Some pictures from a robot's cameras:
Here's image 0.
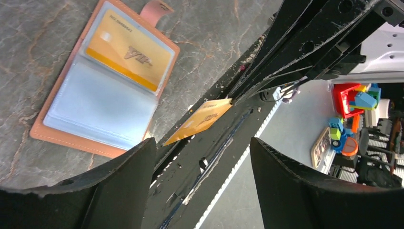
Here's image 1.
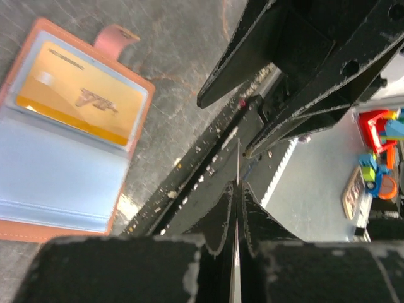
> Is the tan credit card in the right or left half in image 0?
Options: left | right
left
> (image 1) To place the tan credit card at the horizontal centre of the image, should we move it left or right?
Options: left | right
right
